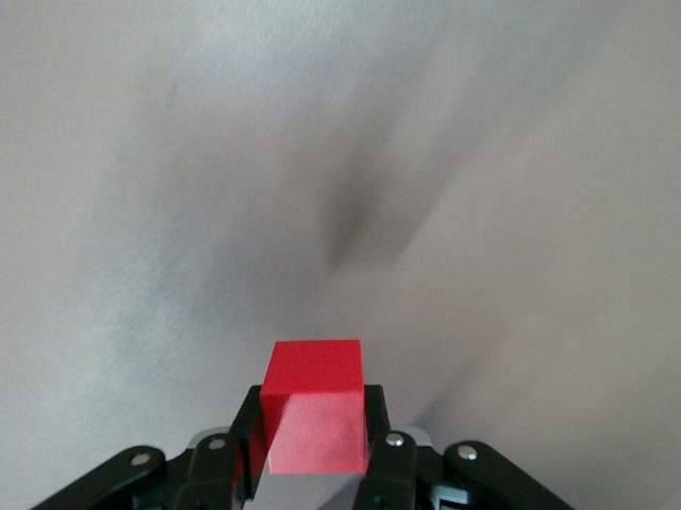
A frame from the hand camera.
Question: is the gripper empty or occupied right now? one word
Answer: Occupied

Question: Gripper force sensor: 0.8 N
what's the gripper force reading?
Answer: The gripper force sensor reads 0.8 N.

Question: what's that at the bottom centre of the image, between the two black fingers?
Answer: It's a red block.

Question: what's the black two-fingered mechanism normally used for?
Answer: Gripping and holding objects

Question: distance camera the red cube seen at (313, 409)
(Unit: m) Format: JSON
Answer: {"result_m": 0.140}

